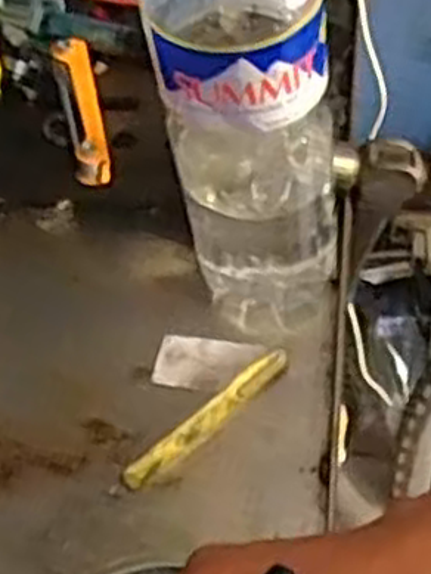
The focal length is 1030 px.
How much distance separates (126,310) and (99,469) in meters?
0.118

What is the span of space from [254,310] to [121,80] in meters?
0.184

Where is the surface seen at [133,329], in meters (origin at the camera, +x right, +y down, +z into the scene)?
(-0.053, 0.028, 0.684)

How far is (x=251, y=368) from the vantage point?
2.102ft

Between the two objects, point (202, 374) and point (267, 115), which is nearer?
point (267, 115)

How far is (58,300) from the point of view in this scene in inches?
27.91

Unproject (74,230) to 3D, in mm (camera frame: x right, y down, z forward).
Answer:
(-97, -39, 726)

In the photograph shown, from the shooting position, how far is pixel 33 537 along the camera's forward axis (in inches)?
24.10

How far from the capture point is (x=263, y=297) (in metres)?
0.658

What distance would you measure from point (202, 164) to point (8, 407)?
0.645 ft

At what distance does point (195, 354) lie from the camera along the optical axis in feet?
2.169

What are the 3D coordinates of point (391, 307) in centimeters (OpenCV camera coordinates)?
(22.6, 2.7, 131.3)

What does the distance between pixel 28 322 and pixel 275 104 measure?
0.912 feet

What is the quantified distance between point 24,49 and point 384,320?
698 mm

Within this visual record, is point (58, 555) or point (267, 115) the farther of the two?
point (58, 555)

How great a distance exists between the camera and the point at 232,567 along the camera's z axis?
416 mm

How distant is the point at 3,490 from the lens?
630mm

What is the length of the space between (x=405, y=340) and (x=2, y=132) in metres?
0.696

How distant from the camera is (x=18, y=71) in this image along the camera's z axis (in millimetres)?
717

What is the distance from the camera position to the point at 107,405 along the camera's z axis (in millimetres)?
655
